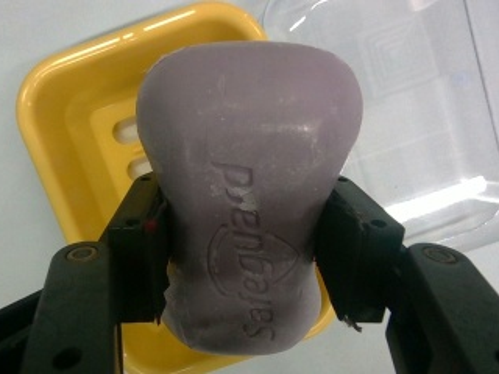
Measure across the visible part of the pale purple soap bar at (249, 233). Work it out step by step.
Real span ≈ 7.3 cm
Edge pixels: (249, 42), (249, 354)
Span in pixels = 354 − 42 = 312 px
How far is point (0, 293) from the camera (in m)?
0.163
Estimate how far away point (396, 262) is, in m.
0.071
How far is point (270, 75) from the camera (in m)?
0.066
